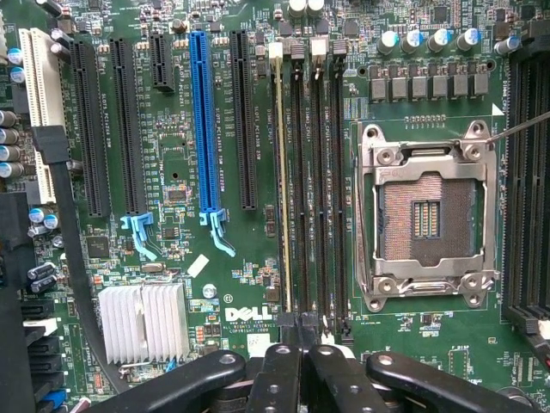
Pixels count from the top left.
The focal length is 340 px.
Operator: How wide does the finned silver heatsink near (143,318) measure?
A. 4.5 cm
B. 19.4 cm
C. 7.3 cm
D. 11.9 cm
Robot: A.
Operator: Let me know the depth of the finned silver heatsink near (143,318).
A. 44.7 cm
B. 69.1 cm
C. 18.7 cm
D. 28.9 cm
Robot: C.
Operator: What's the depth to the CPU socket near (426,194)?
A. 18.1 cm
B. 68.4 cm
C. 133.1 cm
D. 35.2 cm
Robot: A.
